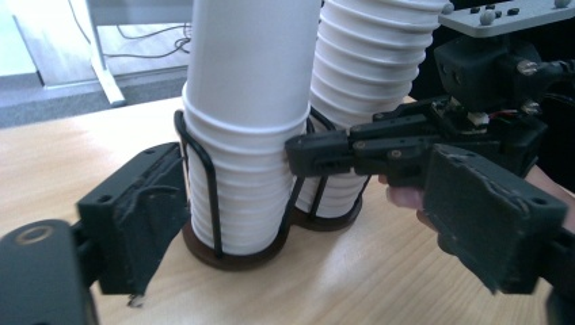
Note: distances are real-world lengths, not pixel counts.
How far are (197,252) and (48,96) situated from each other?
1605 mm

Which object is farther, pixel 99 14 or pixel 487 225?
pixel 99 14

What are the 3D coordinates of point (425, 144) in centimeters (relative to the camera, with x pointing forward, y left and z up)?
(15.9, -7.5, 1.0)

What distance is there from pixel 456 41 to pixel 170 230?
175 millimetres

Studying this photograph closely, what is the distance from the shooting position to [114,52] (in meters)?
1.830

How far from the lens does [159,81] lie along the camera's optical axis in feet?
5.472

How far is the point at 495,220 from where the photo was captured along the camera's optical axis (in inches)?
2.71

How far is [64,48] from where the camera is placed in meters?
1.736

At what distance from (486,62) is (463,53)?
14 millimetres

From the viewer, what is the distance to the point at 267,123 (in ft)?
0.589

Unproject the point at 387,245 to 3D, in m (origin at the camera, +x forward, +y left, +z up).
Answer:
(0.317, -0.108, -0.090)

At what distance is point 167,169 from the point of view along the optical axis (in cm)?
8.7

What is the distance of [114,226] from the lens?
6.7cm

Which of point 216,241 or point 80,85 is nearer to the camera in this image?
point 216,241

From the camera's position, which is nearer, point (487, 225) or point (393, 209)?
point (487, 225)

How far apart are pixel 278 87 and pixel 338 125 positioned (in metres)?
0.086

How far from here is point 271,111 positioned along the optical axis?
0.176m
